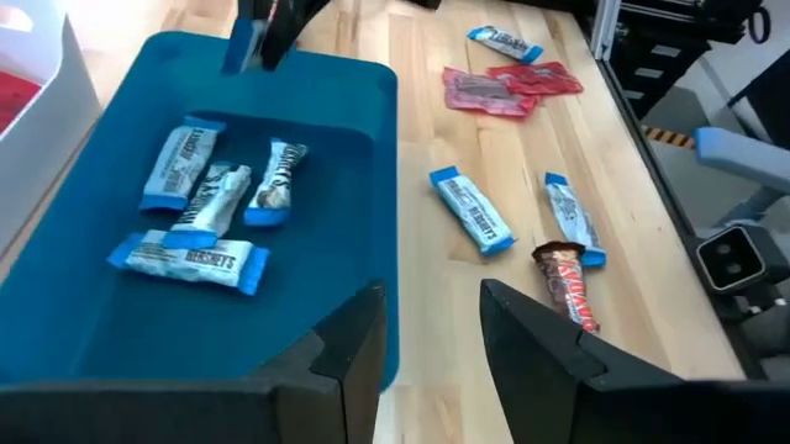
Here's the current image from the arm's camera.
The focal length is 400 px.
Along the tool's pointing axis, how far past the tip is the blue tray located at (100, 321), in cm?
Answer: 10.9 cm forward.
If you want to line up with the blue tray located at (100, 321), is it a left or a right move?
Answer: That's left.
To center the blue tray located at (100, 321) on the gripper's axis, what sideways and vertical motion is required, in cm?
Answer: Move 19.1 cm left and 8.1 cm down.
